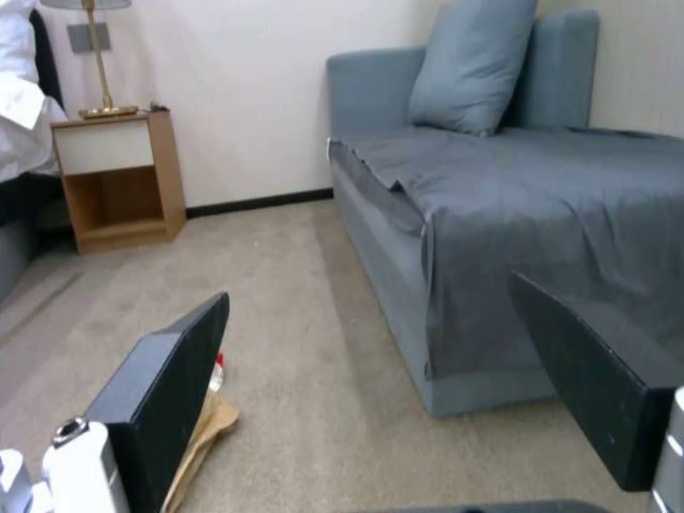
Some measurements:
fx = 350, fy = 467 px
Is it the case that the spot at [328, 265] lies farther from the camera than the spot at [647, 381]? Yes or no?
yes
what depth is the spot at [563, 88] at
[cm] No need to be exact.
114 centimeters
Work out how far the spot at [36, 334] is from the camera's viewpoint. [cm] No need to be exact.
104 centimeters
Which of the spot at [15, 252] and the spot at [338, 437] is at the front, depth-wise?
the spot at [338, 437]
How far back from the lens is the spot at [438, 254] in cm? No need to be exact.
52 centimeters
